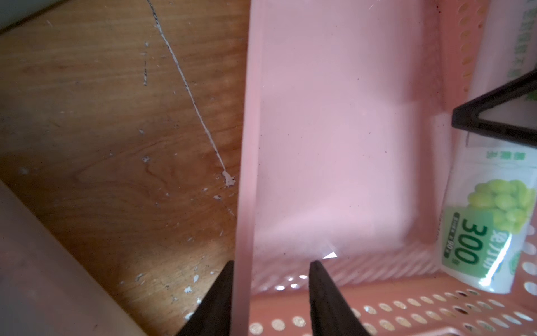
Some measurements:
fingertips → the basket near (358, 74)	172 mm.
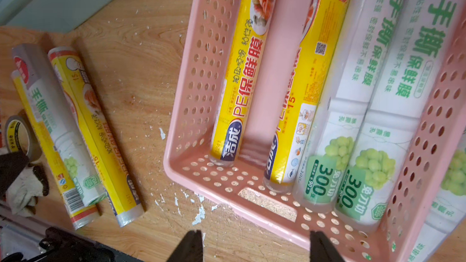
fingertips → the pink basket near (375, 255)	167 mm.
